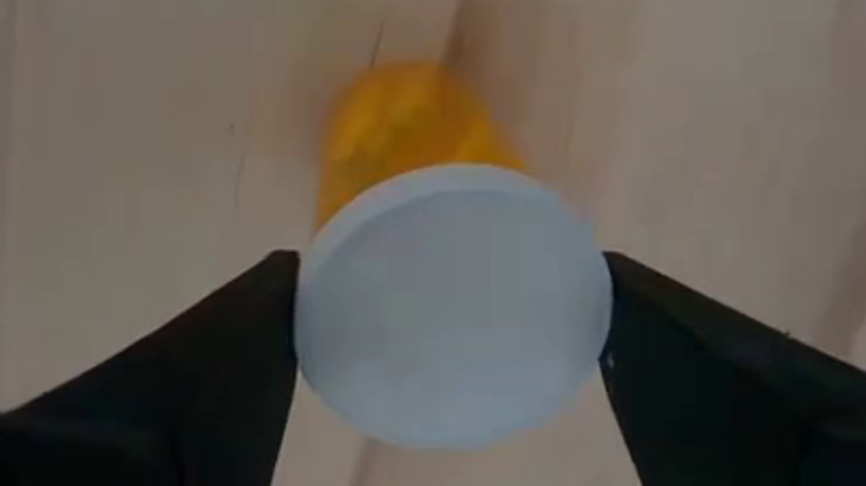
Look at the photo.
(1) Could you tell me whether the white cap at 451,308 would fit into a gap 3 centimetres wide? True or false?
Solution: False
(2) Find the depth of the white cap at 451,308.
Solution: ~3.5 inches
